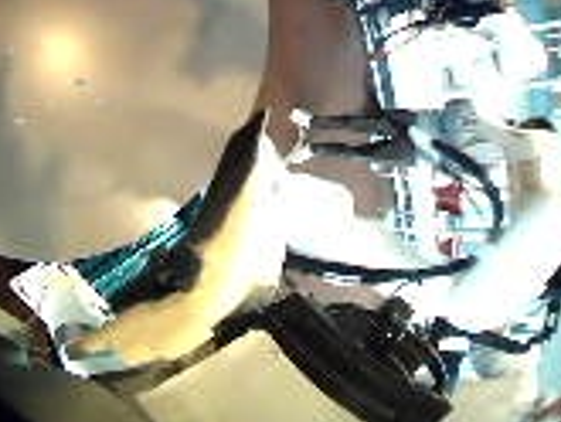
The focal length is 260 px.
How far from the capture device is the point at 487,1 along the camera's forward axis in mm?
183

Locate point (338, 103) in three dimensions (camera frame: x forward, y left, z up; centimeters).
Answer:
(228.4, -54.5, 96.7)

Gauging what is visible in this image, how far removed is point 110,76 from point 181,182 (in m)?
0.222

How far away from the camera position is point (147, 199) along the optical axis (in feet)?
1.480

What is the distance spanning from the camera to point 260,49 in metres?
0.526

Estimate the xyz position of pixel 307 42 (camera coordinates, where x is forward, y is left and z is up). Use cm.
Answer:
(174.2, -20.0, 128.9)

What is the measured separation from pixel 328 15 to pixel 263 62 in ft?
6.508

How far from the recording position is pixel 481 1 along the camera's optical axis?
0.612 feet

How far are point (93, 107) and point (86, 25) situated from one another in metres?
0.122

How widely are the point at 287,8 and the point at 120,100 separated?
1.706 m

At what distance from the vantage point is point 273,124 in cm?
170.0

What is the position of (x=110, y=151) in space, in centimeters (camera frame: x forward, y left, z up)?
(37.7, 26.5, 6.0)

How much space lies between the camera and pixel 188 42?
0.399 m

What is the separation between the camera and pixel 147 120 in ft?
1.328

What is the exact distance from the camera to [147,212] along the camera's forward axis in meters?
0.458

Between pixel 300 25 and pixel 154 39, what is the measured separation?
5.711 feet

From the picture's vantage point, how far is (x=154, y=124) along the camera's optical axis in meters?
0.416

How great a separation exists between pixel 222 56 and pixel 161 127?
0.195 meters
